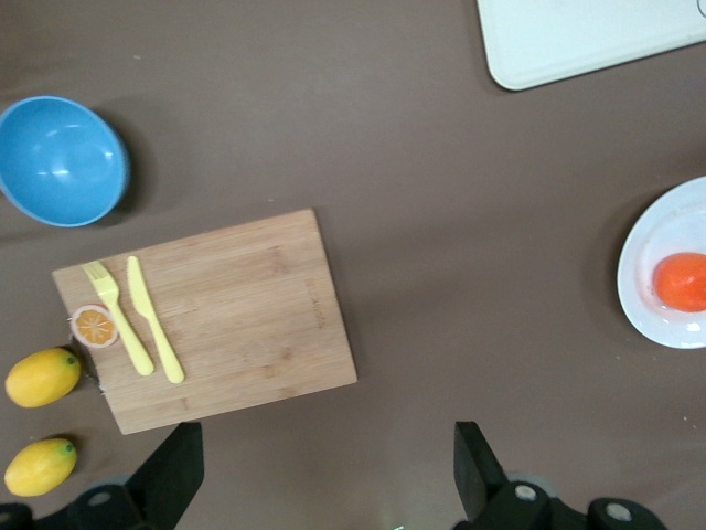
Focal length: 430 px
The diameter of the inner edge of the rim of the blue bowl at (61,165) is 126 mm.
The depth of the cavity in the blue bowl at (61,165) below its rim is 43 mm.
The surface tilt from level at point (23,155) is 50°.
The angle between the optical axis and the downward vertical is 13°.
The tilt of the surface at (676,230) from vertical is 85°.
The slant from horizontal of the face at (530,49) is 1°.
